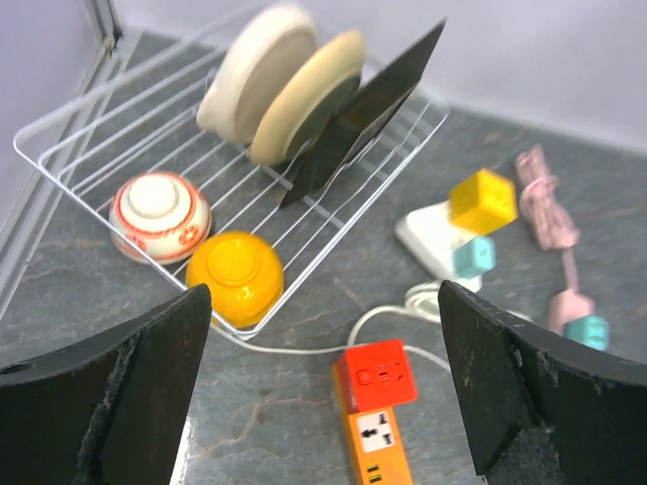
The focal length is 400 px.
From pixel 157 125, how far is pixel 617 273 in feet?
2.382

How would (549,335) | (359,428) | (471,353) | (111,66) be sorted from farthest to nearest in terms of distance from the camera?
(111,66)
(359,428)
(471,353)
(549,335)

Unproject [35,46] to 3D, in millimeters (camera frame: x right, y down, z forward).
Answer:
(-365, -245, 488)

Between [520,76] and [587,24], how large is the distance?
0.113 metres

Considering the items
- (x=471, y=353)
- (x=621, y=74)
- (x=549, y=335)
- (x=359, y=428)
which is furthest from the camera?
(x=621, y=74)

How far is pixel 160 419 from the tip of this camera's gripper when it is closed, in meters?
0.068

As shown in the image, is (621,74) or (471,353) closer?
(471,353)

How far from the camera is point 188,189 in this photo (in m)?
0.448

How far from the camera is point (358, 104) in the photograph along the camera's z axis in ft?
1.142

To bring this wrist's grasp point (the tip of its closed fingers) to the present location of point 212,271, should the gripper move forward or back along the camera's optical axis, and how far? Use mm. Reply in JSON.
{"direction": "forward", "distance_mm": 250}

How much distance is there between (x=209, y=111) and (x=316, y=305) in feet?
0.841

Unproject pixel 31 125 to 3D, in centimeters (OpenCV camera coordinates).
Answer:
(-36.0, -14.3, 47.4)

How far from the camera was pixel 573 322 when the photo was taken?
1.627 feet

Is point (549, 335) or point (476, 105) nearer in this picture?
point (549, 335)

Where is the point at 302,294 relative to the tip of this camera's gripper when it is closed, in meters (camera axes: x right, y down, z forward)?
(-0.031, 0.044, 0.340)

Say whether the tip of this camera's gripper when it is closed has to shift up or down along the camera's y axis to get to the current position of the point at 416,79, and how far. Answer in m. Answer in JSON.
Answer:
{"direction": "up", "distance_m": 0.199}

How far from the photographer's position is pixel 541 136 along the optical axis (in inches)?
28.55

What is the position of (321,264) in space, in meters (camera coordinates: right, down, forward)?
(-0.010, 0.026, 0.513)

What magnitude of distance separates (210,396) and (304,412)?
0.334ft

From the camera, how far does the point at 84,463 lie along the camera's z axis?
2.89 inches

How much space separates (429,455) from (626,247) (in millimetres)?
488

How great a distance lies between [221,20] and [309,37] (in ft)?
0.749

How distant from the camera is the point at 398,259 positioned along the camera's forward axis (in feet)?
1.775

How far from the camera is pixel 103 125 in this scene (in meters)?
0.531

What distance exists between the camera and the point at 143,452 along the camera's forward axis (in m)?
0.095

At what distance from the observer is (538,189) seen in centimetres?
60.8
